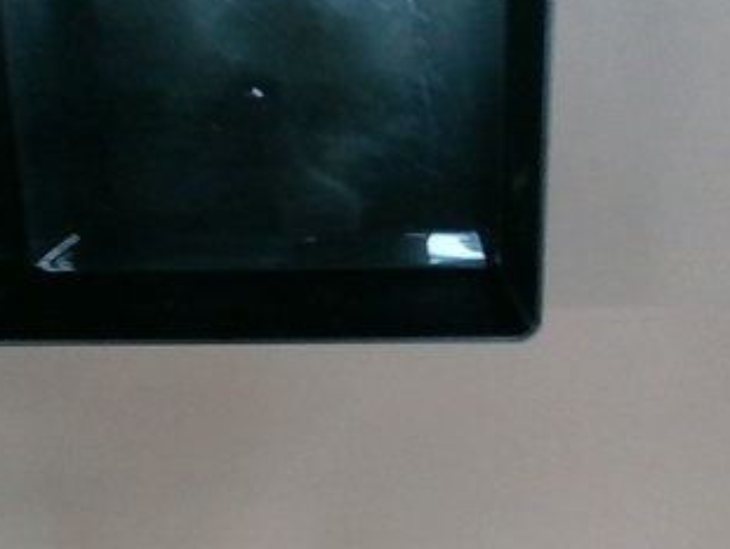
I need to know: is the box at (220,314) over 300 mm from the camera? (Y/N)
Y

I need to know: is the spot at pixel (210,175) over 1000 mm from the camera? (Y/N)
N

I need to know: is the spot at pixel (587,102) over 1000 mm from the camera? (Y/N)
N

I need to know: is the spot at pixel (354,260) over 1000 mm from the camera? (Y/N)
N

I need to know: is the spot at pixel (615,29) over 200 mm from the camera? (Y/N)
Y

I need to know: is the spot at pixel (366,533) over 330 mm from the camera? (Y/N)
Y

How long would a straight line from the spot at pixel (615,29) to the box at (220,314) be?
285 mm

